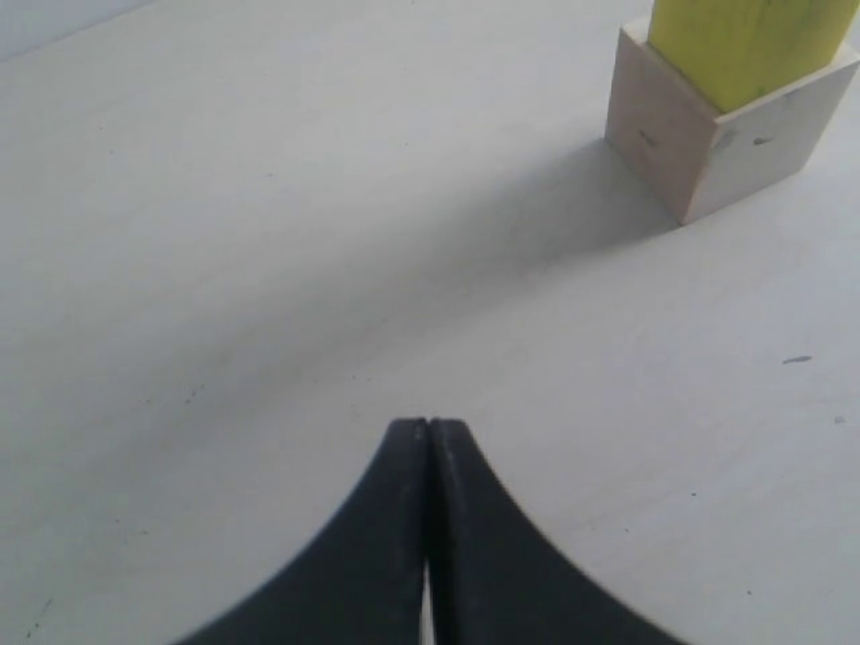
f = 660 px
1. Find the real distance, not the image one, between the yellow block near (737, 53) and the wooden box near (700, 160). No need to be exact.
The Euclidean distance from the yellow block near (737, 53) to the wooden box near (700, 160) measures 6 cm.
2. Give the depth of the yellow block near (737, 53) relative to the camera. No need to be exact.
Looking through the camera, the yellow block near (737, 53) is about 28 cm away.
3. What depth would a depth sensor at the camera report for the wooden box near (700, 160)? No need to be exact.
The distance between the camera and the wooden box near (700, 160) comes out to 33 cm.
